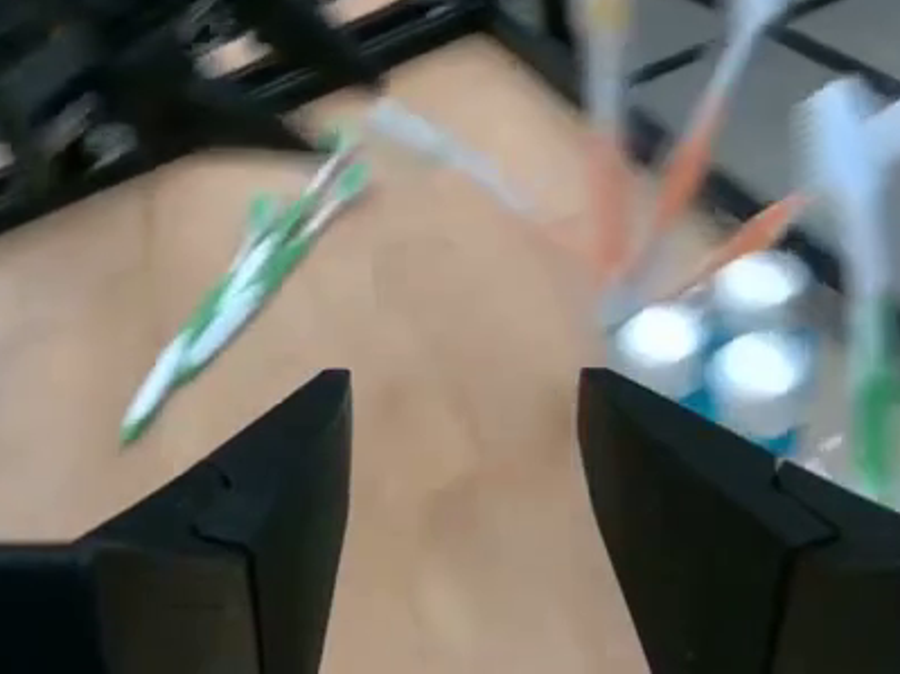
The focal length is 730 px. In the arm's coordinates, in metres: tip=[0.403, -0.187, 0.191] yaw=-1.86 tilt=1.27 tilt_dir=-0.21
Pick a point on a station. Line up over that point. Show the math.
Station: pixel (752, 359)
Going straight down, the gripper lands: below the picture
Offset right in the picture ≈ 0.069 m
Offset up in the picture ≈ 0.066 m
Picture right, in the arm's axes = (cos(yaw), sin(yaw)) = (cos(-1.86), sin(-1.86)) = (-0.285, -0.958)
Picture up, in the arm's axes = (-sin(yaw), cos(yaw)) = (0.958, -0.285)
Move = offset right × picture right + offset up × picture up = 0.069 × (-0.285, -0.958) + 0.066 × (0.958, -0.285) = (0.044, -0.085) m
Goal = tip + move = (0.403, -0.187) + (0.044, -0.085) = (0.447, -0.272) m
Distance to move = √(0.044² + (-0.085)²) = 0.096 m
Lined up to begin with (within 0.02 m)? 0.096 ≥ 0.02, so no
